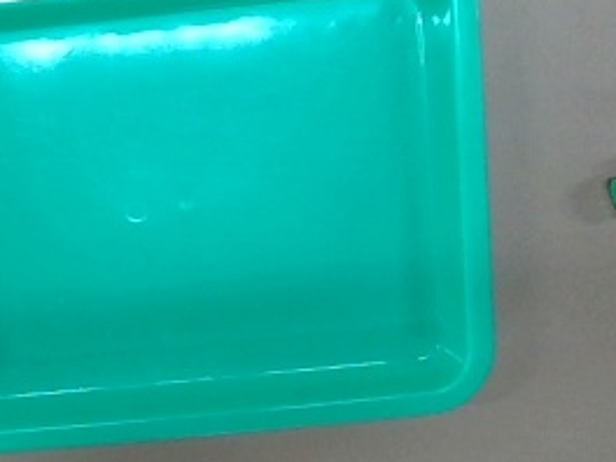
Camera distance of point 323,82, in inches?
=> 20.6
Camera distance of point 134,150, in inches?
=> 20.3
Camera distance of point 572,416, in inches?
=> 22.7
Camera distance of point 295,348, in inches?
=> 21.5
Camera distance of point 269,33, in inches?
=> 20.3
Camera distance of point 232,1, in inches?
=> 19.9
